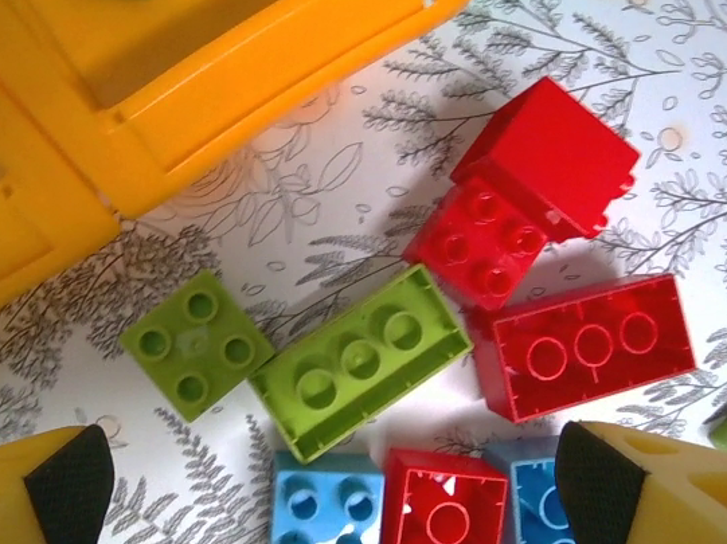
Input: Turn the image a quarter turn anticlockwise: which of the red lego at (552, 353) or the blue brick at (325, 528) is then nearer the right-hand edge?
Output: The blue brick.
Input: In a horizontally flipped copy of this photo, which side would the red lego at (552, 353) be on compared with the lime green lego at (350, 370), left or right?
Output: Left.
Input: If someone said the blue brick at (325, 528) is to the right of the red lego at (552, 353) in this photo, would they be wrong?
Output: Yes.
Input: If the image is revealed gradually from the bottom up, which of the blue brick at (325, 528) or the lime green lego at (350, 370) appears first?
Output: The blue brick.
